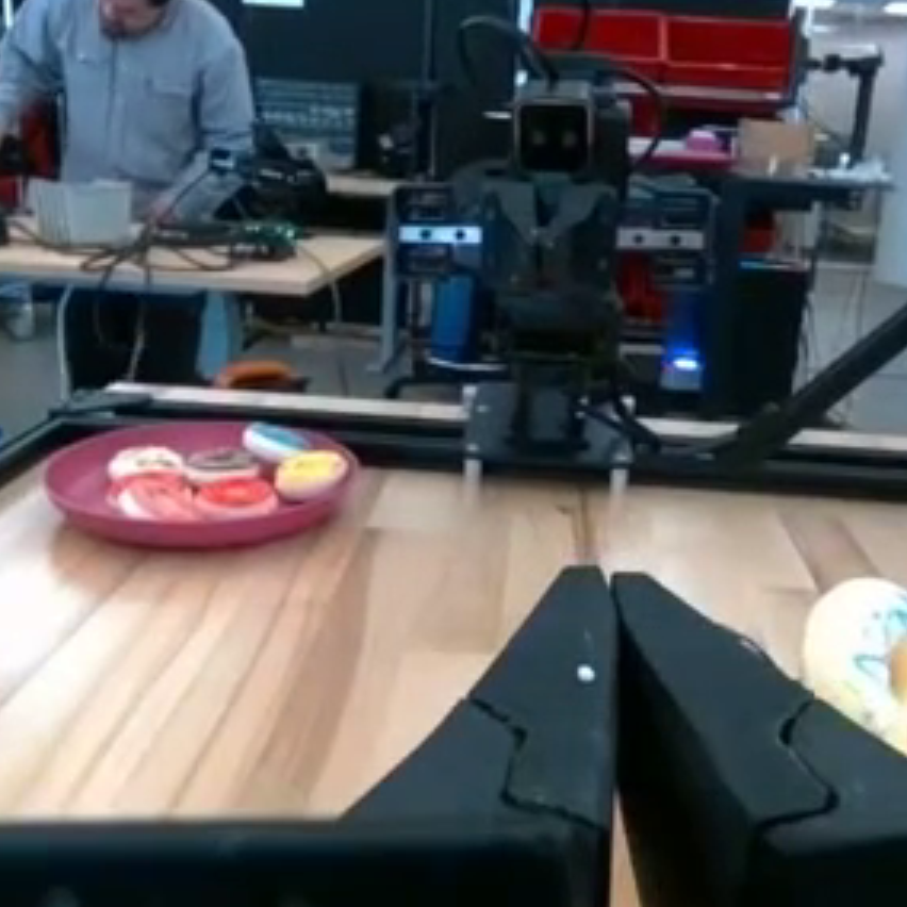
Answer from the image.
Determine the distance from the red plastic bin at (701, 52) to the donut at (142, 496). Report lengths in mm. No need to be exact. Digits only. 3437
